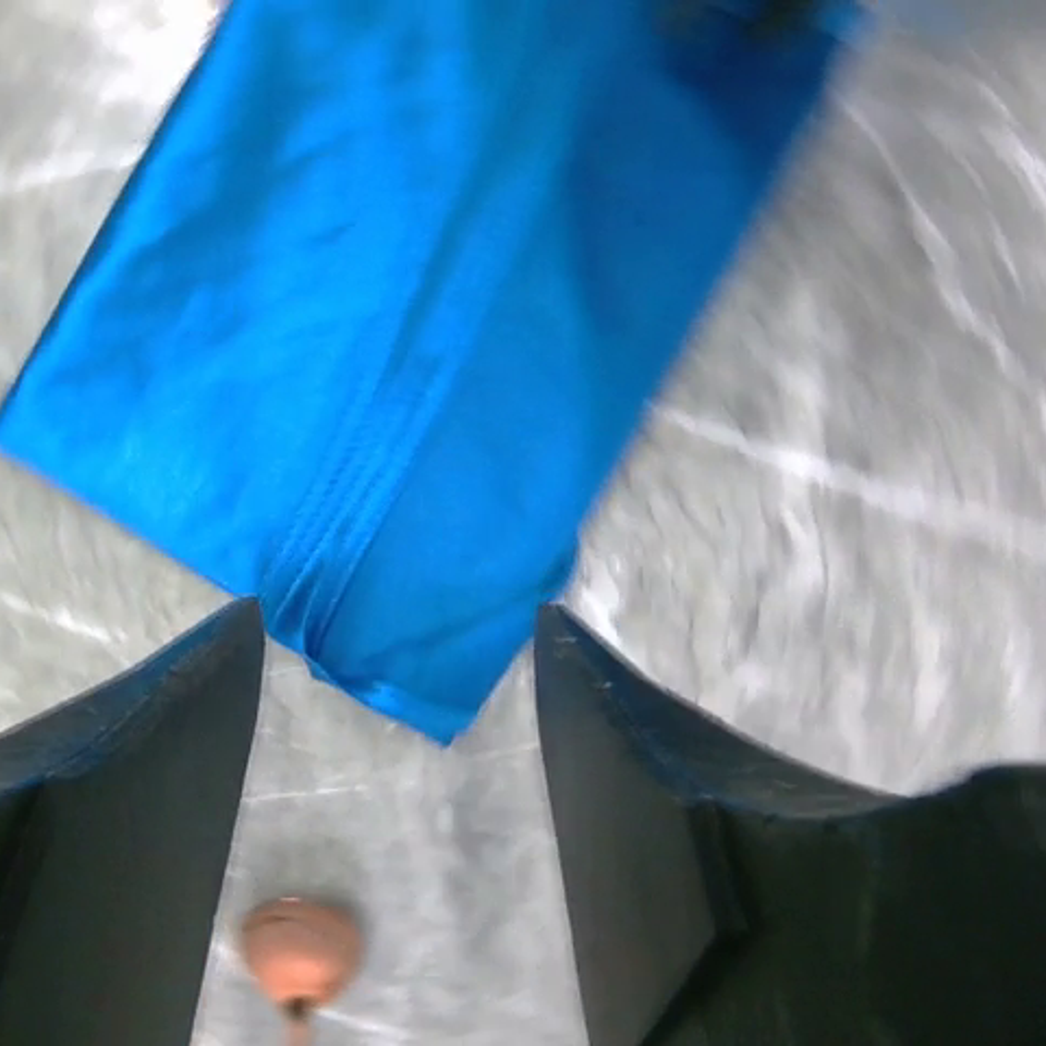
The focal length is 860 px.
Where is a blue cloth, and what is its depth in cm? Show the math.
Position in the image: (404, 262)
Edges: (163, 120), (648, 395)
Size in the image = sqrt((648 - 163)^2 + (395 - 120)^2) = 558 px
Actual size ≈ 16.7 cm
Distance = focal length * actual size / size in the image = 860 * 16.7 / 558 = 25.7 cm
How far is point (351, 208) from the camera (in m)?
0.254
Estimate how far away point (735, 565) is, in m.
0.268
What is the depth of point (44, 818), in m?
0.068
